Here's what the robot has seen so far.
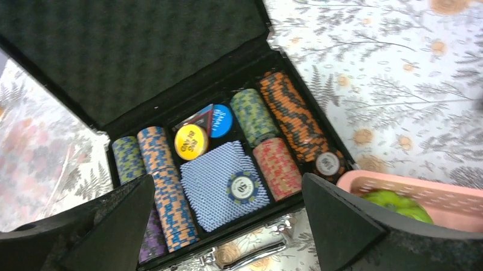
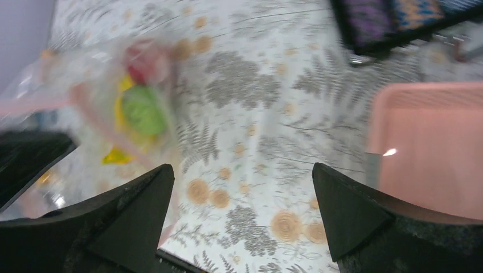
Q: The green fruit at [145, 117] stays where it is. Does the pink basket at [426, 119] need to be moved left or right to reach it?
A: left
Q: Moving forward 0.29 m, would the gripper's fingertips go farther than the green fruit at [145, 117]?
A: yes
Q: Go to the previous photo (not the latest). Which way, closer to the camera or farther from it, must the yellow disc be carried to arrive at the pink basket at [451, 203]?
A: closer
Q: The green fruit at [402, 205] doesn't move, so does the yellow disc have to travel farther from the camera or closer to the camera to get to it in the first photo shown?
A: closer
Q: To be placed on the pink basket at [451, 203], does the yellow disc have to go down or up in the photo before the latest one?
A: down
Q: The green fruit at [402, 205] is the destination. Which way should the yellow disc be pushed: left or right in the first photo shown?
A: right
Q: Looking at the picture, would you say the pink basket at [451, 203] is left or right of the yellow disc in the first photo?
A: right
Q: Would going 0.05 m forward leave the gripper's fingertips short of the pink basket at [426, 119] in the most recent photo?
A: yes
